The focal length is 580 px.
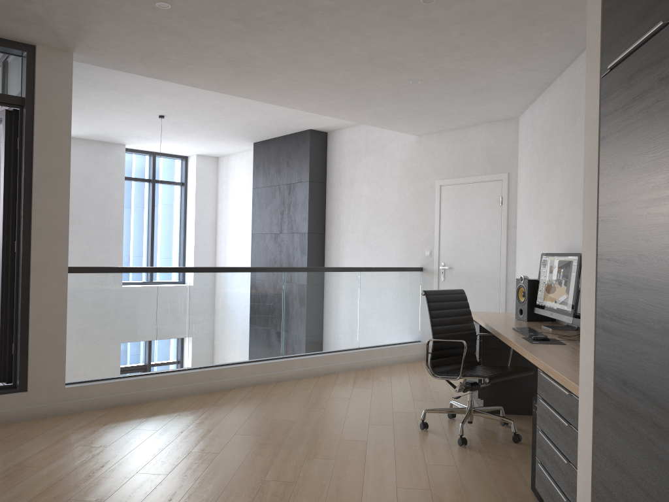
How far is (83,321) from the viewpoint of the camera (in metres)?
4.49

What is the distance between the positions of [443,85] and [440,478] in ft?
10.5

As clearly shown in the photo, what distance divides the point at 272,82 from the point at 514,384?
126 inches

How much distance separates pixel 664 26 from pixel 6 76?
4.22 metres

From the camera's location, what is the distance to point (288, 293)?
5736mm

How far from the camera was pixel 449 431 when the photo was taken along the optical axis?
411 centimetres

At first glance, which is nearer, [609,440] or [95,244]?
[609,440]

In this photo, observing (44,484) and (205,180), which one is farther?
(205,180)

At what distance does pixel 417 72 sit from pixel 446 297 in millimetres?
1800

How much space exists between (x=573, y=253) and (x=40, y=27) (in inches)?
152

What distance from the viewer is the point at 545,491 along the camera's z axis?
2.68m

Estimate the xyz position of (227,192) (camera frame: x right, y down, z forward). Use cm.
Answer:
(-197, -107, 1064)

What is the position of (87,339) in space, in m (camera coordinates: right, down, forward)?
(-1.92, 0.69, 4.51)

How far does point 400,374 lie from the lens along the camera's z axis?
237 inches

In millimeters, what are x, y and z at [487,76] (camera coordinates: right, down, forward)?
(1238, -1407, 4682)

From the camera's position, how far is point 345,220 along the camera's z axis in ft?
26.5

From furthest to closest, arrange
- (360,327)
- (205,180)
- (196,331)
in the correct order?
(205,180), (360,327), (196,331)

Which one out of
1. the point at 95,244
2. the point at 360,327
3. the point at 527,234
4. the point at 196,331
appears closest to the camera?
the point at 196,331

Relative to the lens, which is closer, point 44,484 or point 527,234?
point 44,484

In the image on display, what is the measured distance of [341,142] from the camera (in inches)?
322

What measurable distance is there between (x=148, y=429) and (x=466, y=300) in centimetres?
249

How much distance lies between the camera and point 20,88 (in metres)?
4.25

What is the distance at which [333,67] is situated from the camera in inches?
179
